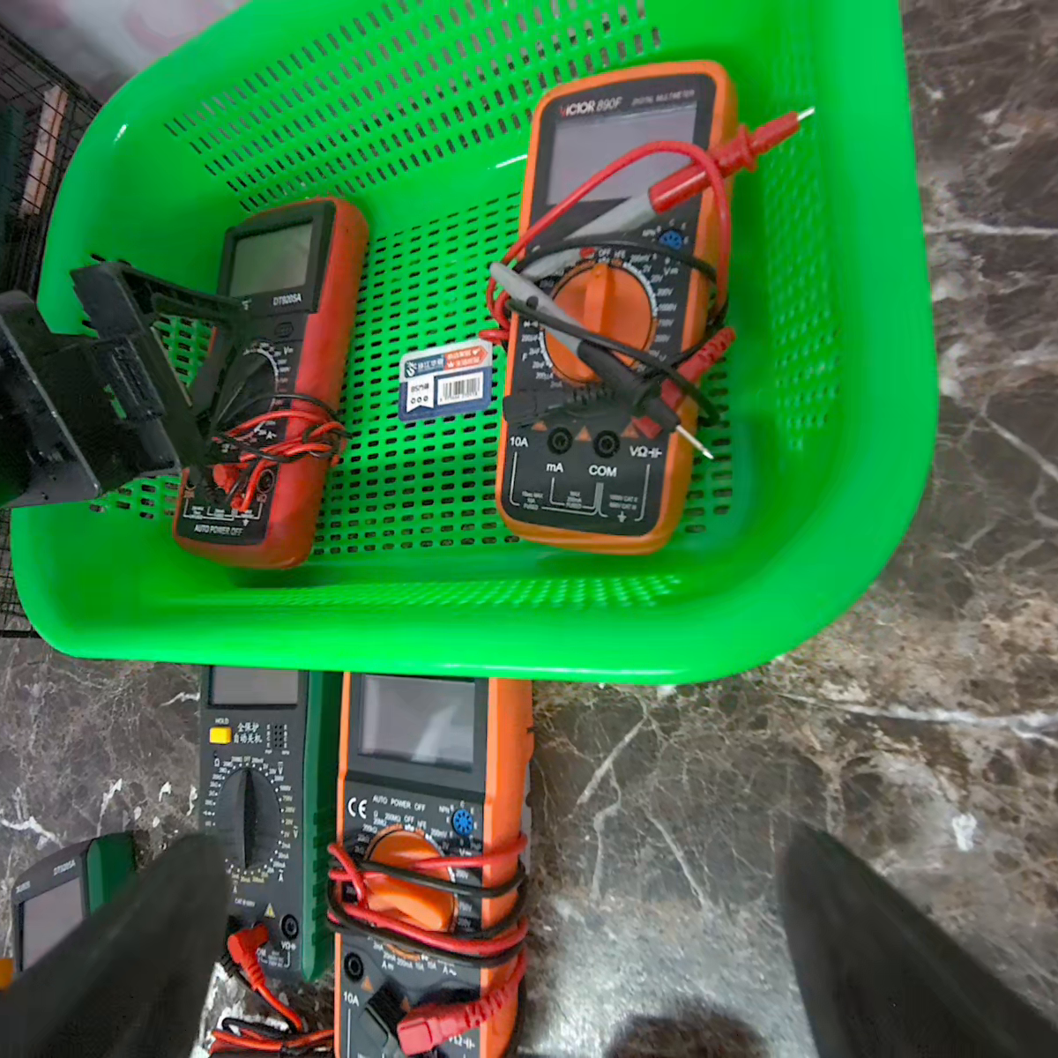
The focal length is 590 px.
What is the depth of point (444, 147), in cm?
30.6
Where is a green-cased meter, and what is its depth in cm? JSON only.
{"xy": [269, 714], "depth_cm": 29.9}
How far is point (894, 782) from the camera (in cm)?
20.8
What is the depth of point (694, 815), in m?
0.234
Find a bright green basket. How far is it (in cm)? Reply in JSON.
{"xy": [375, 104], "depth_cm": 29.2}
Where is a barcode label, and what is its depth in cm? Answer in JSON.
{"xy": [463, 387], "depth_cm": 29.8}
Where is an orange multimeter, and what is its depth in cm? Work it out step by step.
Position in the image: (269, 380)
Edges: (246, 567), (295, 204)
Apparent size = √((295 - 246)² + (567 - 204)²) = 366 px
Real size ≈ 18.5 cm
Distance from the camera = focal length × real size / apparent size = 590 × 18.5 / 366 = 29.8 cm
